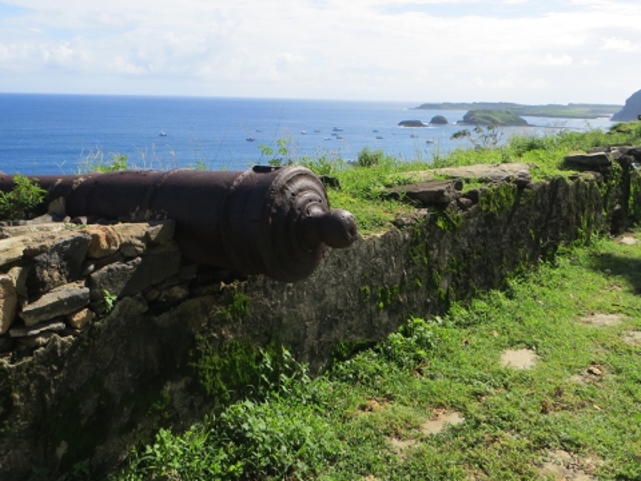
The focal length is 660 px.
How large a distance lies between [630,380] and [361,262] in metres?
2.05

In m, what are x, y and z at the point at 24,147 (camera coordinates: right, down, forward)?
(-26.47, -8.30, 59.22)

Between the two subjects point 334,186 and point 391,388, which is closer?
point 391,388

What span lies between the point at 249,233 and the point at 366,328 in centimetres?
192

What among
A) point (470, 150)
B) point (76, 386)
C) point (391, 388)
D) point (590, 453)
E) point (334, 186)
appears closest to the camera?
point (76, 386)

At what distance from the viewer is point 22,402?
2.78m

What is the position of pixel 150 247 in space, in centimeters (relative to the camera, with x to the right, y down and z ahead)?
(-86, 4, 334)

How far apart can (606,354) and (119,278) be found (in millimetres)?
3749

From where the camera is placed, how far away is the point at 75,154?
51410mm

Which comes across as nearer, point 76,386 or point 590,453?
point 76,386

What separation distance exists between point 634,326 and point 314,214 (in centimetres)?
370

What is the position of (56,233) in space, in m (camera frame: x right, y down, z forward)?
(-1.23, -0.03, 3.10)

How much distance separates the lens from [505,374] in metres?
4.68

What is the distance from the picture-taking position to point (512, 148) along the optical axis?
9609mm

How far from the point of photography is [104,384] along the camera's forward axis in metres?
3.15

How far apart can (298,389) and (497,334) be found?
2069 millimetres

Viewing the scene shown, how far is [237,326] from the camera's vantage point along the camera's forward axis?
3.85m

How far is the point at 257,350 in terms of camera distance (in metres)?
4.01

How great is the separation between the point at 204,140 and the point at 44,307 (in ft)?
146

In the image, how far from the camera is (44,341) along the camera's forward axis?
2.87m

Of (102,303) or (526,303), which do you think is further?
(526,303)

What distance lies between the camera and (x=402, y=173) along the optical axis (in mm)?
6863

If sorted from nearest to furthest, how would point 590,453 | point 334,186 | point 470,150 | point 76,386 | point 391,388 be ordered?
point 76,386 → point 590,453 → point 391,388 → point 334,186 → point 470,150
